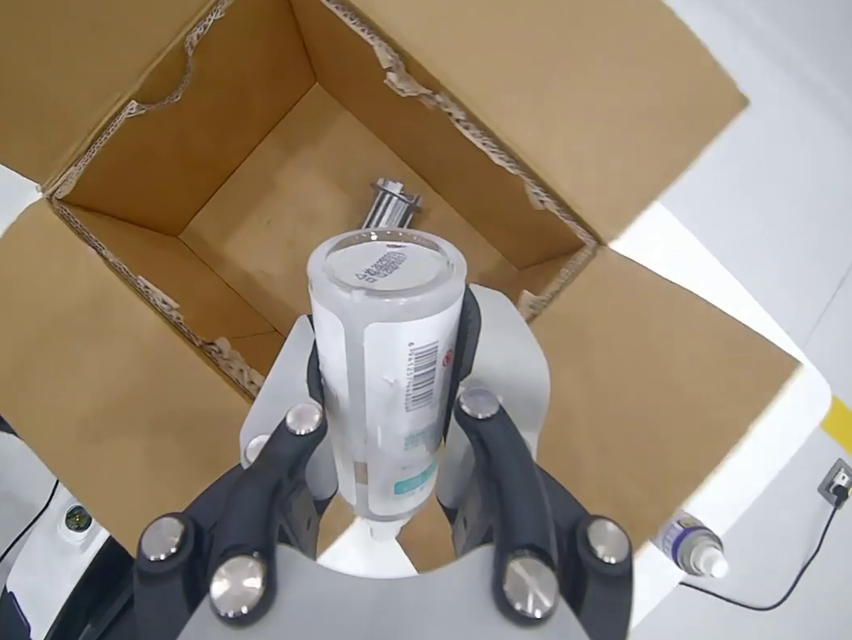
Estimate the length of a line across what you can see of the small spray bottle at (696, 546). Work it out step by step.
Real size ≈ 4.3 cm
Endpoints: (678, 567), (712, 530)
Size in the image = √((712 − 678)² + (567 − 530)²) = 50 px
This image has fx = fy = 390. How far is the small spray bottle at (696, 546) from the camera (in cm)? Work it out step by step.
Distance from the camera = focal length × real size ÷ size in the image = 390 × 4.3 ÷ 50 = 33.5 cm
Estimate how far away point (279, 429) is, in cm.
8.5
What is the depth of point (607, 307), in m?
0.237
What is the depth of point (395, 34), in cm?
25.0
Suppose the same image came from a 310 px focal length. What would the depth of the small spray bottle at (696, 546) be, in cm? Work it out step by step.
Distance from the camera = focal length × real size ÷ size in the image = 310 × 4.3 ÷ 50 = 26.7 cm
